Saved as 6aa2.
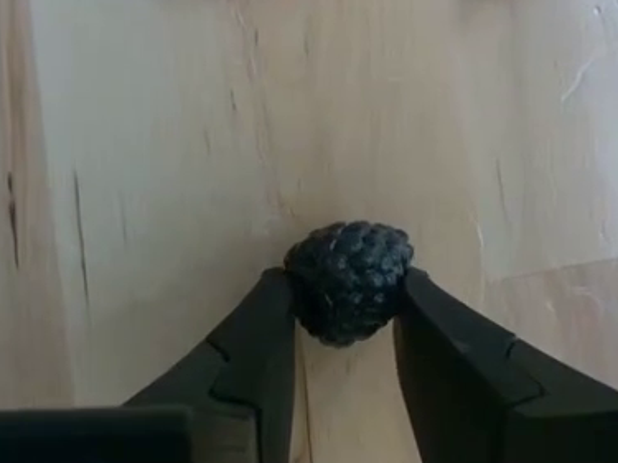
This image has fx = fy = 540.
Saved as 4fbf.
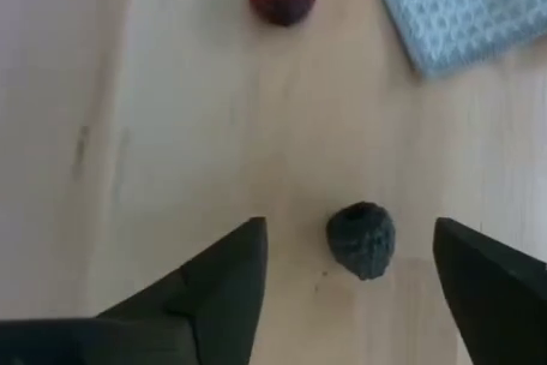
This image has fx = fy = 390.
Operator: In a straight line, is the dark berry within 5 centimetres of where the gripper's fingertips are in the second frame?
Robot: yes
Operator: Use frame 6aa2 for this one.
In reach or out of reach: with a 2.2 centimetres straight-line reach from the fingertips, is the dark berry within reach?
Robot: yes
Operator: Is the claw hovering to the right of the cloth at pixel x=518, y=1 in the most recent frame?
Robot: no
